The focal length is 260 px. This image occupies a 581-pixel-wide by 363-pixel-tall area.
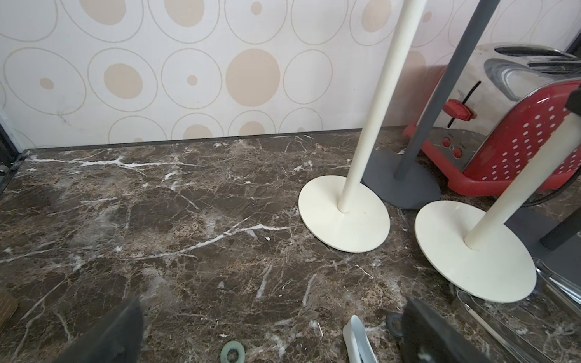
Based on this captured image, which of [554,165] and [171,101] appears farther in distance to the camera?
[171,101]

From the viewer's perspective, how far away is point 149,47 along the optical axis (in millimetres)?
392

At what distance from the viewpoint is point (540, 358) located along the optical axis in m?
0.312

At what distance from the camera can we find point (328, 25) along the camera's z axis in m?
0.461

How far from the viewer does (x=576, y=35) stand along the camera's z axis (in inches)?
25.25

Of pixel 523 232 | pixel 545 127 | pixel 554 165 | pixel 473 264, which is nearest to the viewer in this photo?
pixel 554 165

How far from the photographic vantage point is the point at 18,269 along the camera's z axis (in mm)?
281

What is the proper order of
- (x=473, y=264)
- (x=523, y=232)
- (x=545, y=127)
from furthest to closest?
(x=523, y=232) → (x=545, y=127) → (x=473, y=264)

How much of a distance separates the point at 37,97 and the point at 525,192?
675 millimetres

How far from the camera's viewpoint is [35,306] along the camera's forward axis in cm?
26.1

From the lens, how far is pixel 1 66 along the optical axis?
0.346 metres

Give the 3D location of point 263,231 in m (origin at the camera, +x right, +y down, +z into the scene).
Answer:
(-0.040, 0.064, 0.368)

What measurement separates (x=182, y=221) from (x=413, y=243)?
0.328 m

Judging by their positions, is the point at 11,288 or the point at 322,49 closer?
the point at 11,288

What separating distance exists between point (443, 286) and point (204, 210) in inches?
12.98

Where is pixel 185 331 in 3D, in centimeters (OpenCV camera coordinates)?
(-10.9, 14.3, 26.8)

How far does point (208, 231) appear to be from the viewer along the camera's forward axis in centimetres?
35.2

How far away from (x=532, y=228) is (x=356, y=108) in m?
0.357

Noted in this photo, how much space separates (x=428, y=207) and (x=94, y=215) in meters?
0.477

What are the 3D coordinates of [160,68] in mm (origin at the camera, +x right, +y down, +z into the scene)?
(-221, -180, 418)

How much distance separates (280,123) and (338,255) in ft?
1.001

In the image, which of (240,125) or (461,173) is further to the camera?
(240,125)

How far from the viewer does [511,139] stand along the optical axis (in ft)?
1.299
